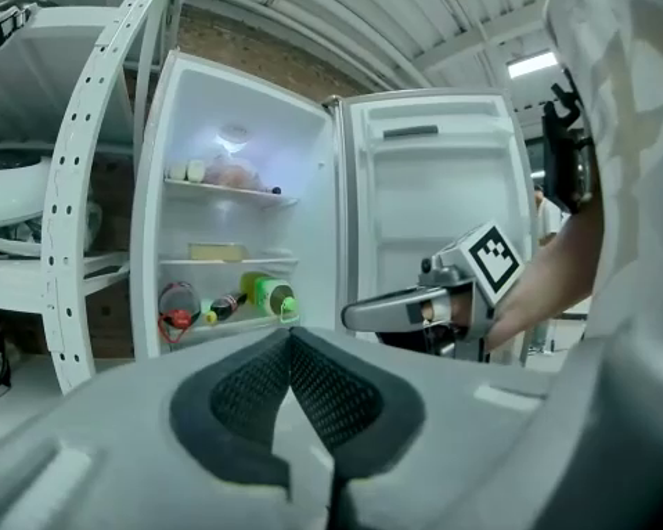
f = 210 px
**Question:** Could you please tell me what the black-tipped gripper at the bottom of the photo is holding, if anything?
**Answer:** The gripper at the bottom isn't holding anything.

**Question:** dist the point at (x=115, y=359) to the tan lidded container at (x=215, y=251)?
**Answer:** 71.5 cm

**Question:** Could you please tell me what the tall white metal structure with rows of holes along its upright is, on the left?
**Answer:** It is a metal shelving unit.

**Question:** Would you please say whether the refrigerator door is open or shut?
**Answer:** The refrigerator door is open.

**Question:** Which is further into the scene, the tan lidded container at (x=215, y=251) or the point at (x=148, y=161)?
**Answer:** the tan lidded container at (x=215, y=251)

